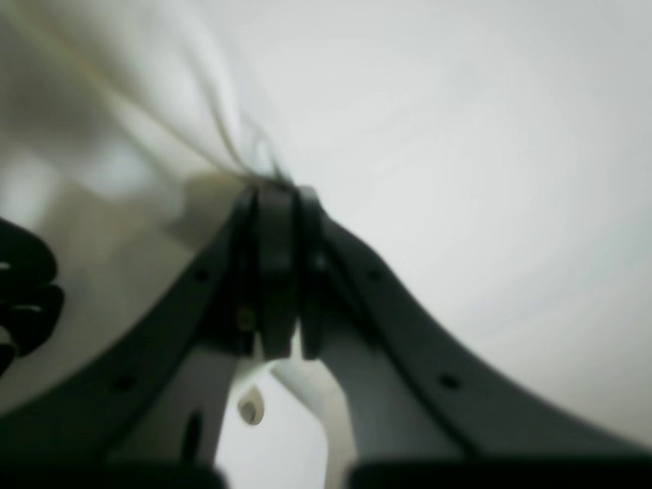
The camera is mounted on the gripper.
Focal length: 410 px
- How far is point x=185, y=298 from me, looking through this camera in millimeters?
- Approx. 77 mm.
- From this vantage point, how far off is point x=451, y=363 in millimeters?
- Approx. 65 mm.
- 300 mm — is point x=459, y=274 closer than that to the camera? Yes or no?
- No.
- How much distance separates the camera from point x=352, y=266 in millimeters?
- Approx. 87 mm.
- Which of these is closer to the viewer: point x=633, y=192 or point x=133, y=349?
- Point x=133, y=349.
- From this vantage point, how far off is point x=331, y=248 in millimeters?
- Approx. 92 mm.
